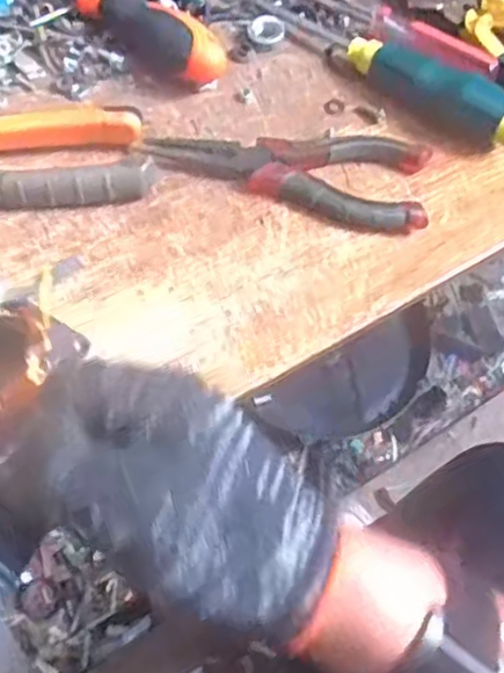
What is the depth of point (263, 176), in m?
0.397
